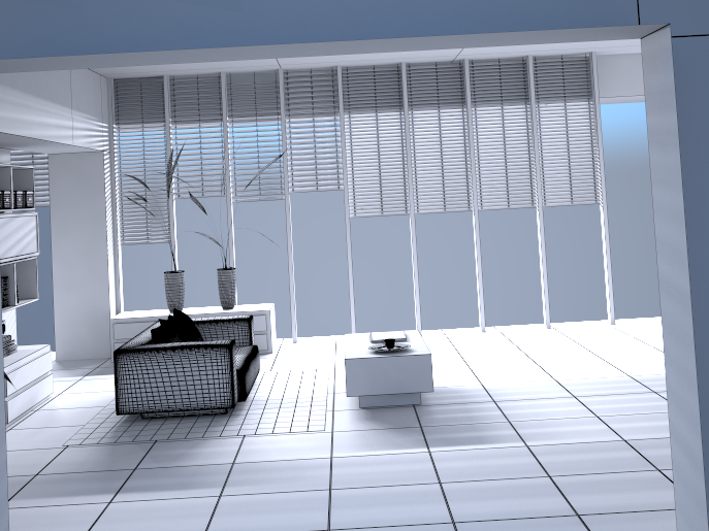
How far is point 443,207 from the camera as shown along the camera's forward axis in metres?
10.3

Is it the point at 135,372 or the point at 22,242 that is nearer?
the point at 135,372

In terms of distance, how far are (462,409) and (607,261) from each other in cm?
411

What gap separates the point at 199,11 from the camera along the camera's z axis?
3870 millimetres

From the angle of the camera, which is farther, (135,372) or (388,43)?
(135,372)

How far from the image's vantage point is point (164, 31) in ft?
12.7

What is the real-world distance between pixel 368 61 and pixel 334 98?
62cm

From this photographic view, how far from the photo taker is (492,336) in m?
9.93

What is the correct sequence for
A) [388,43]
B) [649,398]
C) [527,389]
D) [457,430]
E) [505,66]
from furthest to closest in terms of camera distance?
[505,66] → [527,389] → [649,398] → [457,430] → [388,43]

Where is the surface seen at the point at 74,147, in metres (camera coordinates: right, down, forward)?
(-2.80, -1.17, 9.01)

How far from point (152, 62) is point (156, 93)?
657cm

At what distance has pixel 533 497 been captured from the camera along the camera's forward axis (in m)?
4.89

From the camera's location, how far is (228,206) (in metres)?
10.1

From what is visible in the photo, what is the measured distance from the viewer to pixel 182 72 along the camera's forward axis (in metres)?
9.89

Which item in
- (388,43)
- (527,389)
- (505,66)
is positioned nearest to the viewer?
(388,43)

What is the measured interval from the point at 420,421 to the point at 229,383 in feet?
4.75

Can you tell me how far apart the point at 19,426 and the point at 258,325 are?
303cm

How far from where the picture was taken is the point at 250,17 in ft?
12.7

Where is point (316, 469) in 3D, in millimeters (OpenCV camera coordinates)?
(-226, 1189, 5569)

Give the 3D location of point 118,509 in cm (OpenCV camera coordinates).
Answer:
(-126, 129, 506)

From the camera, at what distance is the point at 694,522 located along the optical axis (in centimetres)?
386

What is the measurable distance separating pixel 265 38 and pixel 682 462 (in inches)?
98.6

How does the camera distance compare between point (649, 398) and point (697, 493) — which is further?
point (649, 398)
